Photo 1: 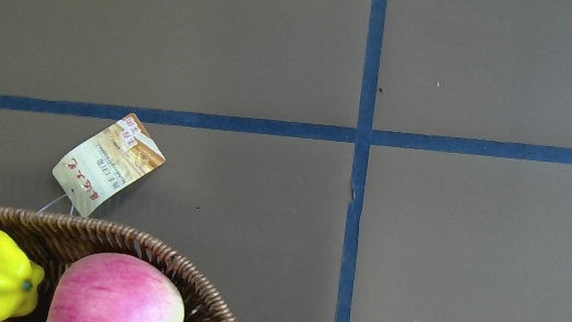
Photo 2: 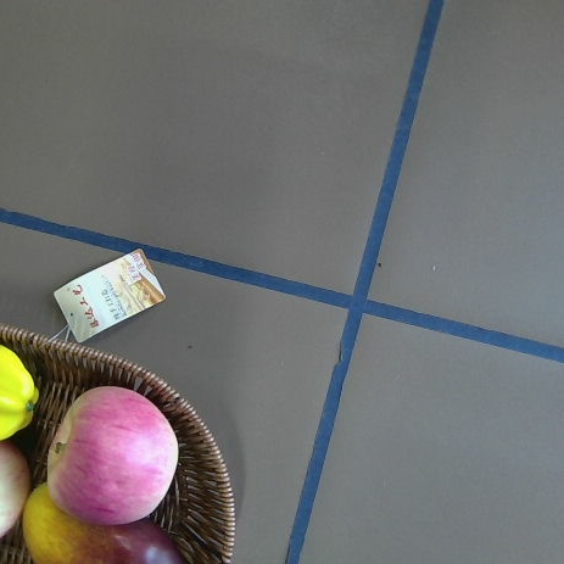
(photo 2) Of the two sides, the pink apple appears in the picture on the left.
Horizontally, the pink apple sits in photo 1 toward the left.
